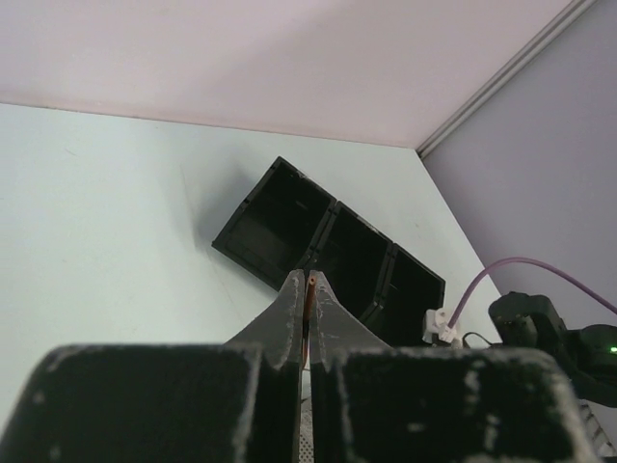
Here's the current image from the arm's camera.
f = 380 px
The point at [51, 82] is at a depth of 50.1cm.
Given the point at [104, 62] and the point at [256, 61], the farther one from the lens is the point at [256, 61].
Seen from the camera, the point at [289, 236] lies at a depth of 62.9cm.
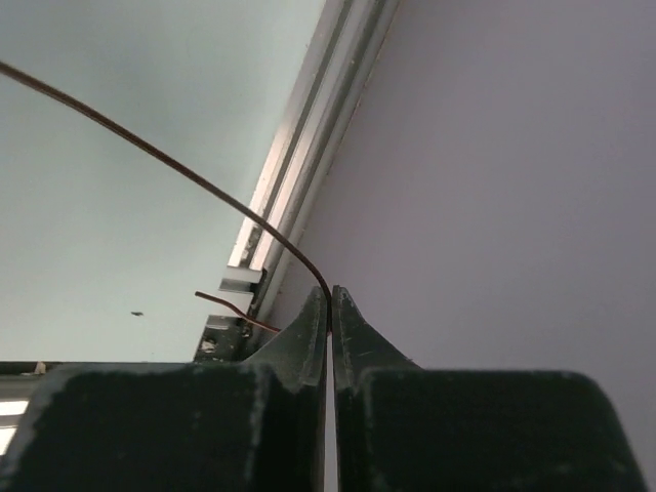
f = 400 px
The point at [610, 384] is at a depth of 14.4cm.
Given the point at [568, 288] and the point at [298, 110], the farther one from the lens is the point at [298, 110].
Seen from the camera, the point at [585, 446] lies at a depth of 3.0cm.
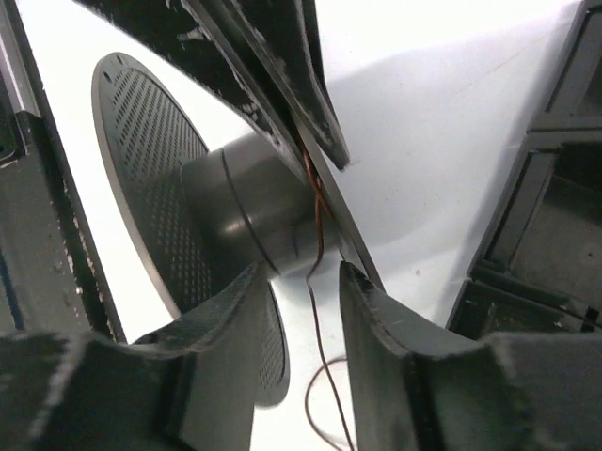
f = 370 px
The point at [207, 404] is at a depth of 6.3cm.
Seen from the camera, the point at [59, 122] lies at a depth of 33.4cm.
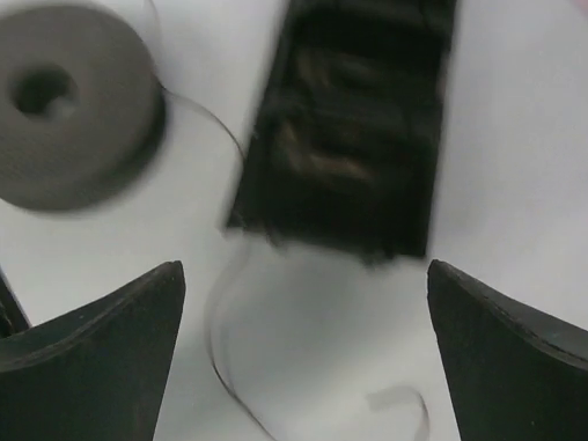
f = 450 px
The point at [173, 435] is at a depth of 39.7cm.
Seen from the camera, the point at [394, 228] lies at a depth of 38.7cm.
